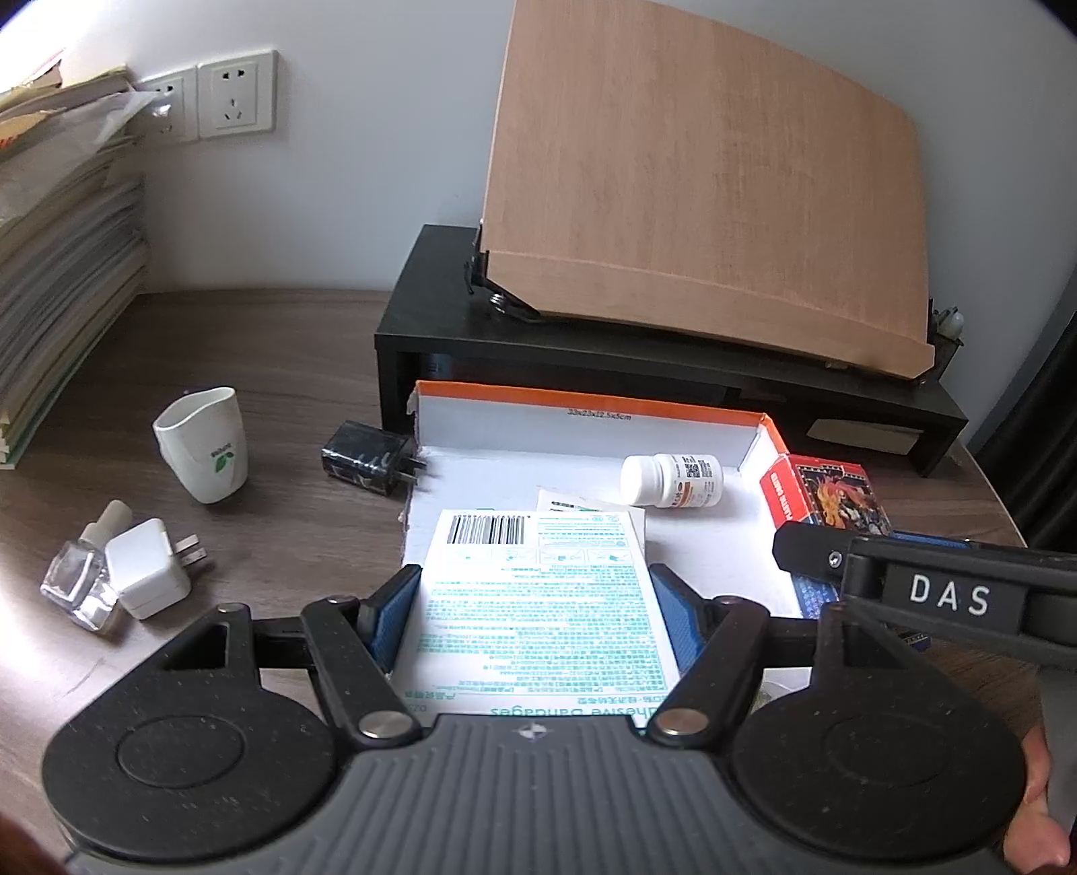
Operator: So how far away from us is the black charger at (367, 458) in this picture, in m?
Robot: 0.269
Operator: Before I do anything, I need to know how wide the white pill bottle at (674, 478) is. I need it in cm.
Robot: 3.1
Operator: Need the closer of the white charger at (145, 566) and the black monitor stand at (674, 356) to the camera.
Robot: white charger
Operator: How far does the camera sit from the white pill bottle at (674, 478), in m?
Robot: 0.276
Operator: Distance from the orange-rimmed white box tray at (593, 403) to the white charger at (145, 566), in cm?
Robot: 26.2
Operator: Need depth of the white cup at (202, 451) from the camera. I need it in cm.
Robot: 22.4
